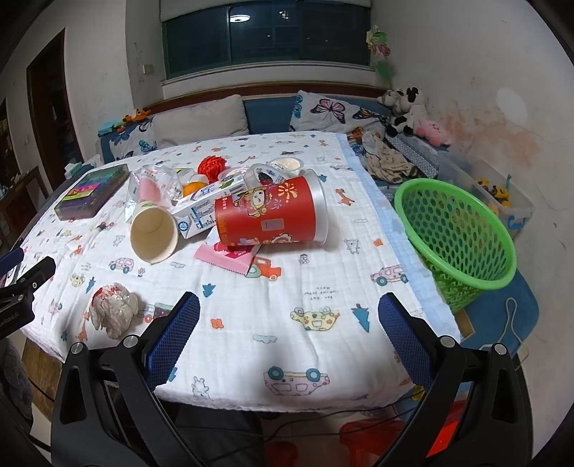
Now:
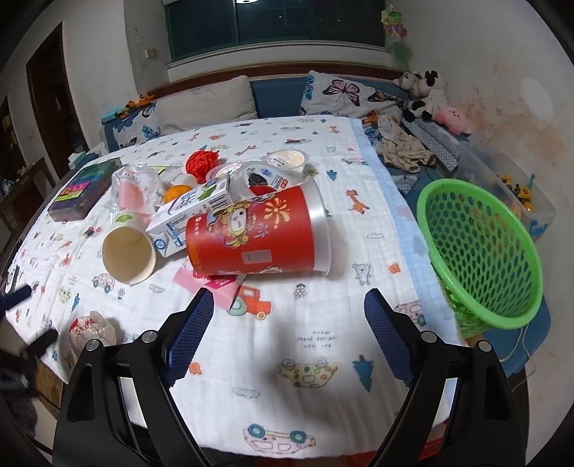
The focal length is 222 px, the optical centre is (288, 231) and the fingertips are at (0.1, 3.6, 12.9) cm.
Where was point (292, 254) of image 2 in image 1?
[299, 223]
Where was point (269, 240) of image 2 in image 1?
[283, 211]
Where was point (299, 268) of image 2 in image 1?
[303, 237]
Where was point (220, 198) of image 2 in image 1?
[238, 187]
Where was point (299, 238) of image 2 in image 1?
[305, 210]
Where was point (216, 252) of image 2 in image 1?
[241, 221]
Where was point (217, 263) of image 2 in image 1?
[240, 231]
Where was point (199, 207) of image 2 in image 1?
[221, 193]
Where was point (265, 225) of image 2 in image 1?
[279, 200]
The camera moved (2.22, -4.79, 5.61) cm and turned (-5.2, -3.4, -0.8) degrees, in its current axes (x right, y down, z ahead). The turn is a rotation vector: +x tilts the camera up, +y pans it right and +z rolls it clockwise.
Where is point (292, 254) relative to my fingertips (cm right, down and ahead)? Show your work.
Same point in image 1: (299, 223)
Lens distortion: small
Without the rotation = (299, 223) rotated by (5.2, 3.4, 0.8) degrees = (313, 203)
Disparity in y = 203 − 254 = -51 px
Pixels from centre = 203 − 231 = -28 px
Depth = (focal length × move down − pixels from centre × move ahead) ÷ disparity = (222 × (-4.79) − (-28) × 5.61) ÷ (-51) = (-1063.38 − (-157.08)) ÷ (-51) = -906.3 ÷ (-51) = 17.8 cm
Right of the camera = (x − centre x) × depth ÷ focal length = (292 − 288) × 17.8 ÷ 222 = 0.3 cm
Down from the camera = (y − centre y) × depth ÷ focal length = (254 − 231) × 17.8 ÷ 222 = 1.8 cm
From the fingertips = (right, down, depth) − fingertips = (0.3, 1.8, 17.8) − (0.1, 3.6, 12.9) = (0.2, -1.8, 4.9) cm
If I closed now, would that point be between the fingertips? no
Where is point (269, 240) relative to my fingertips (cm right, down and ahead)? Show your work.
Same point in image 1: (283, 211)
Lens distortion: small
Without the rotation = (283, 211) rotated by (5.2, 3.4, 0.8) degrees = (297, 190)
Disparity in y = 190 − 240 = -50 px
Pixels from centre = 190 − 231 = -41 px
Depth = (focal length × move down − pixels from centre × move ahead) ÷ disparity = (222 × (-4.79) − (-41) × 5.61) ÷ (-50) = (-1063.38 − (-230.01)) ÷ (-50) = -833.37 ÷ (-50) = 16.7 cm
Right of the camera = (x − centre x) × depth ÷ focal length = (269 − 288) × 16.7 ÷ 222 = -1.4 cm
Down from the camera = (y − centre y) × depth ÷ focal length = (240 − 231) × 16.7 ÷ 222 = 0.7 cm
From the fingertips = (right, down, depth) − fingertips = (-1.4, 0.7, 16.7) − (0.1, 3.6, 12.9) = (-1.5, -2.9, 3.8) cm
If I closed now, would that point be between the fingertips? no
